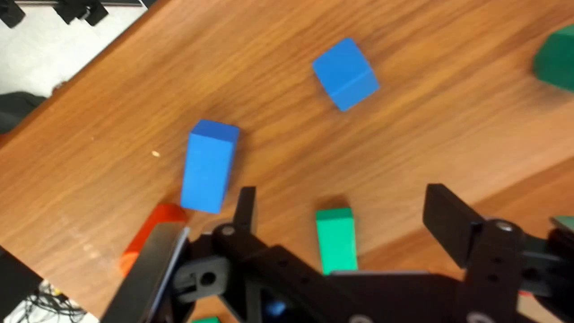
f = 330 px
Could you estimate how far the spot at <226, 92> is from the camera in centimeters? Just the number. 23.0
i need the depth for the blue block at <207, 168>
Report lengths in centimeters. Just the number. 22.1
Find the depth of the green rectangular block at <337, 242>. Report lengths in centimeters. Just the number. 26.6
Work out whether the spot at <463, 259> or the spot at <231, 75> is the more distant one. spot at <231, 75>
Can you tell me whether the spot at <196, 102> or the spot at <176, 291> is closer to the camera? spot at <176, 291>
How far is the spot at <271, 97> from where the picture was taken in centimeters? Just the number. 23.0
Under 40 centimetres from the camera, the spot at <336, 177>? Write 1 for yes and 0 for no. 1
